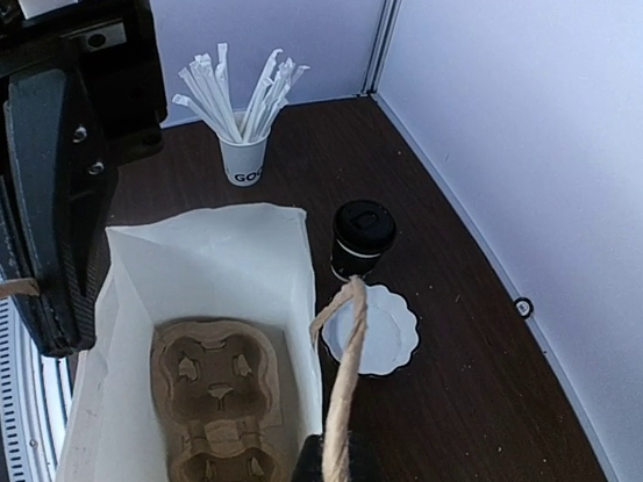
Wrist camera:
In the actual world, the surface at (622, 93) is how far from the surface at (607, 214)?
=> 17.0 cm
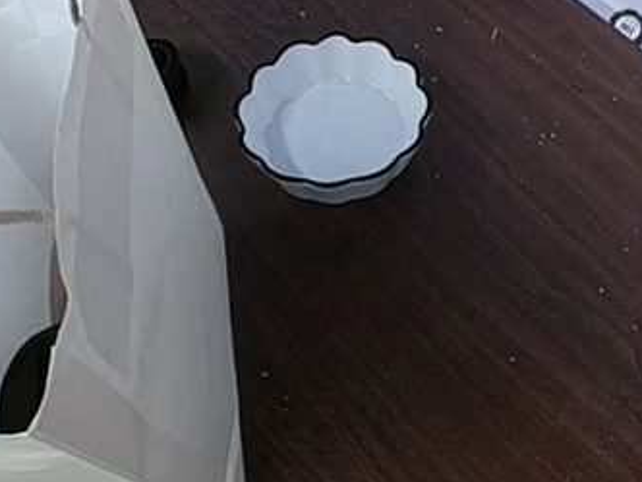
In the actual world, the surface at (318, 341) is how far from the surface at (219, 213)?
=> 12.5 cm
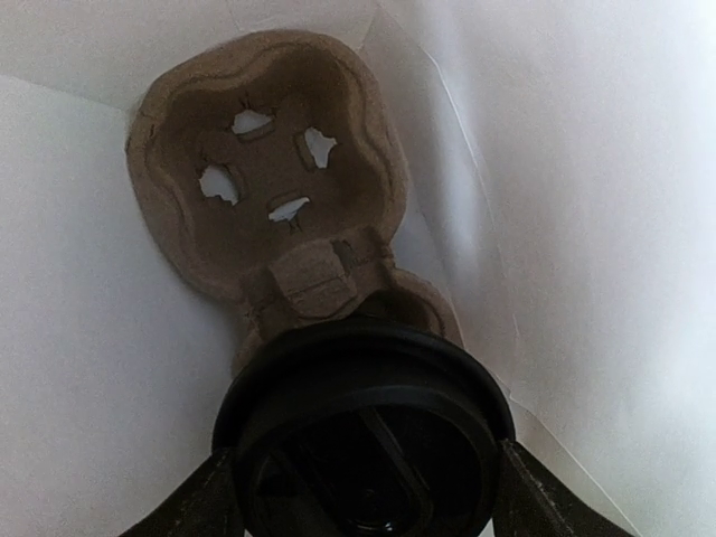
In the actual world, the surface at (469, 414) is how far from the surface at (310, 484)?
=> 4.0 cm
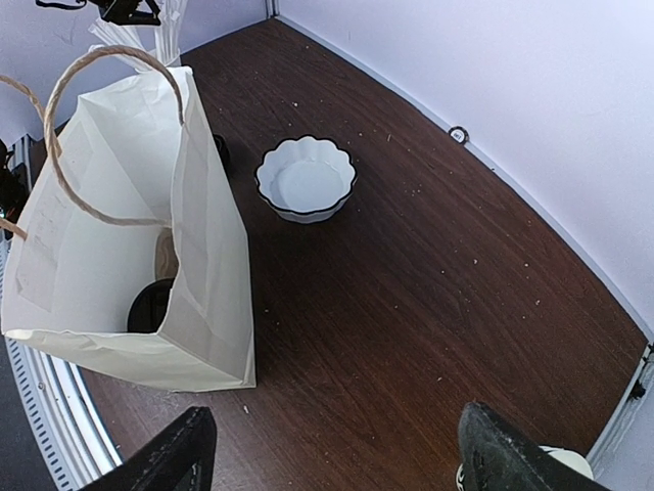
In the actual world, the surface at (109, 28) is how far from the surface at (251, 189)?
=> 38.2 cm
